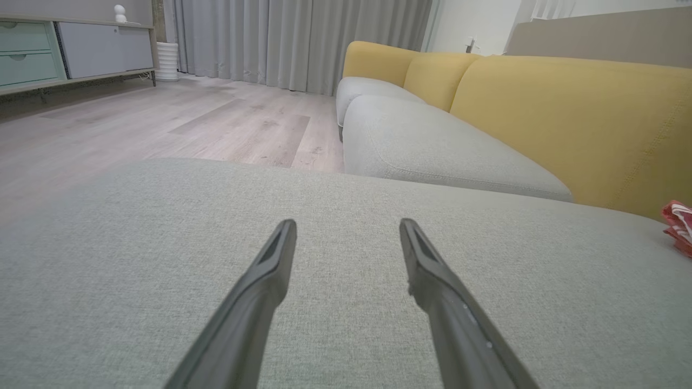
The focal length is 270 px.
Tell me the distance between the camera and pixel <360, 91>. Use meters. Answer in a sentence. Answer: As far as I can tell, pixel <360, 91> is 1.69 m from the camera.
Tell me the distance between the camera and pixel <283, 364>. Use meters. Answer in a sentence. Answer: As far as I can tell, pixel <283, 364> is 0.16 m from the camera.
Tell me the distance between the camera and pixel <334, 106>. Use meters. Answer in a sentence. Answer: As far as I can tell, pixel <334, 106> is 2.88 m from the camera.
